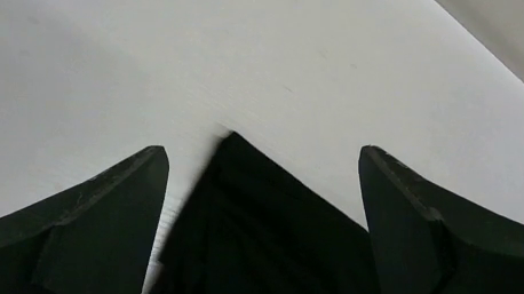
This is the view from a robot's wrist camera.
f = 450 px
- Fingertips: closer than 390 mm to the black fabric at <267, 284>?
- yes
